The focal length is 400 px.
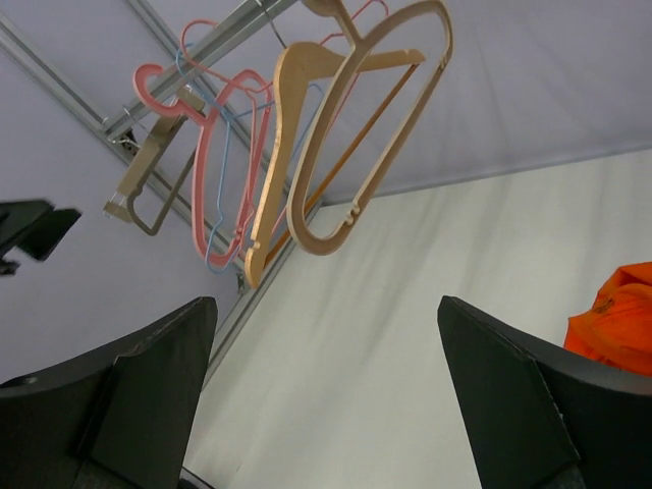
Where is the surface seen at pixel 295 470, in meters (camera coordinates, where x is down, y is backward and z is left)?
(0.336, -0.602, 0.052)

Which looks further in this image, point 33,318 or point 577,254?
point 33,318

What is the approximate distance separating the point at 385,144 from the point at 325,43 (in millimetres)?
255

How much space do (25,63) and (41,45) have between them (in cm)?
6.0

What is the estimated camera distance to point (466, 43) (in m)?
0.659

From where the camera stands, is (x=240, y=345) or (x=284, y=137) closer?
(x=284, y=137)

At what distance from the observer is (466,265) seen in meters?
0.689

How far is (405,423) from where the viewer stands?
554mm

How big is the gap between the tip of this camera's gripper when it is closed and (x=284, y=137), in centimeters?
33.4

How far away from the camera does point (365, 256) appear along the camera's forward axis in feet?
2.850

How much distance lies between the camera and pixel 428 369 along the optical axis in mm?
593

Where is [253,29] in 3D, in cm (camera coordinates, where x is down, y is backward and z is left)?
(-24.5, -44.0, 8.6)

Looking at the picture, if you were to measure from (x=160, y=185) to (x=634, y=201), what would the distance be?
0.852m

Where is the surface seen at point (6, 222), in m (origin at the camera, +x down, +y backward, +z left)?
(-0.026, -0.387, 0.318)

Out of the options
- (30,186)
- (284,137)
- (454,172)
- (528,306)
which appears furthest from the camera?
(454,172)

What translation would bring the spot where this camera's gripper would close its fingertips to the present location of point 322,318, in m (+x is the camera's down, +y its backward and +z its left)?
(0.121, -0.662, 0.014)

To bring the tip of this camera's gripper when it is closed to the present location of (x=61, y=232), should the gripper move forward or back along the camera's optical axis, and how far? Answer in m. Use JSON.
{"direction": "forward", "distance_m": 0.335}

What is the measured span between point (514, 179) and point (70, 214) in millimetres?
735

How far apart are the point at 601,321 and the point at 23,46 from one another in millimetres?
892

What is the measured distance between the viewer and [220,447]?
2.380ft

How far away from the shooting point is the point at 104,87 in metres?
0.787

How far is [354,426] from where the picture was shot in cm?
59.8

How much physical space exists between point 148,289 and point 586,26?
3.019 feet

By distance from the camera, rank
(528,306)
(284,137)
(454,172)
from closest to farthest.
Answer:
(284,137) → (528,306) → (454,172)

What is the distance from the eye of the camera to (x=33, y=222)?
1.291 feet

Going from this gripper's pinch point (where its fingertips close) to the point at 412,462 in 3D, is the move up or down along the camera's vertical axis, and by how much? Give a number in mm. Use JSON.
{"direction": "down", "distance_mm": 257}

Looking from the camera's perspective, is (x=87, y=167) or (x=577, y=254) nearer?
(x=577, y=254)
